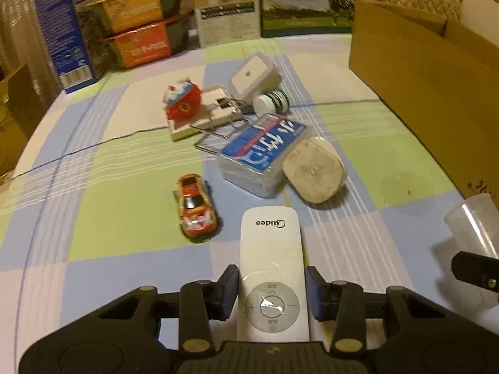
- If you index the photo as a matrix with rows counted from the top, does the red toy sit in an earlier row than the white Midea remote?
(1) yes
(2) no
- 1
- To widen the gap between the toy car and the white Midea remote, which way in the picture should the toy car be slid, right or left?
(1) left
(2) right
- 1
- If you cropped inward from the left edge of this photo, which would be cut off first, the red toy or the white Midea remote?
(1) the white Midea remote
(2) the red toy
- 2
- Reading the picture upward from its lower edge, which comes last, the small bottle near (272,102) or the white Midea remote?
(1) the small bottle
(2) the white Midea remote
- 1
- In a horizontally flipped, selfie-style version of this photo, is the checked cloth near (105,196) on the left or right?
(1) right
(2) left
- 1
- If this scene were split into depth-ordered layers for compositing, would the layer for the red toy sit below the layer for the white Midea remote?
(1) yes
(2) no
- 1
